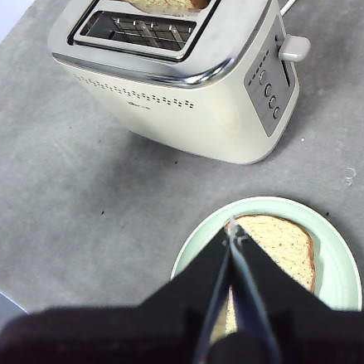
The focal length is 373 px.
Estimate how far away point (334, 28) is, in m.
0.54
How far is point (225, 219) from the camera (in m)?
0.45
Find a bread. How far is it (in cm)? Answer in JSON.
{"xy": [283, 244], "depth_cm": 39.9}
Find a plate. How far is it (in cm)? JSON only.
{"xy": [337, 274], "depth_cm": 38.5}
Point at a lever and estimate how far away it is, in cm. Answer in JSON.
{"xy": [293, 47], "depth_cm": 37.9}
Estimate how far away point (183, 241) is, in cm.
46.3
